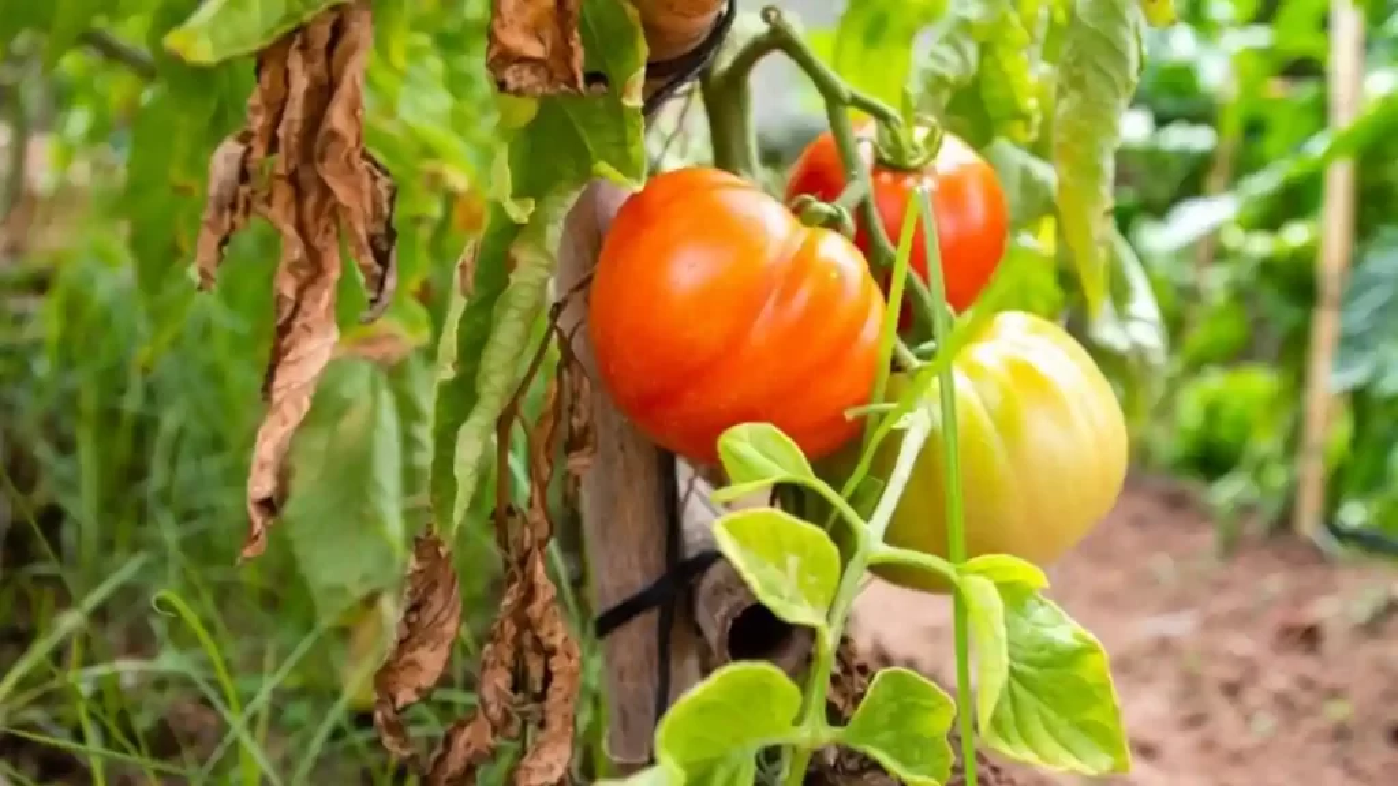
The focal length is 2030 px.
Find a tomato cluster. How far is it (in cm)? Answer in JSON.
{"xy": [815, 348], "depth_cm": 52.4}
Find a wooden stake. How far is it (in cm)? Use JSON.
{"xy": [624, 516], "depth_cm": 60.0}
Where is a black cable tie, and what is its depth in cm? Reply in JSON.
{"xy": [654, 594], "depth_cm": 60.1}
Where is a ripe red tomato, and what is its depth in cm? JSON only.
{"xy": [732, 317], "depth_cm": 52.1}
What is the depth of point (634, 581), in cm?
60.6
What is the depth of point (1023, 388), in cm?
56.0
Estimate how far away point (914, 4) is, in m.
0.685
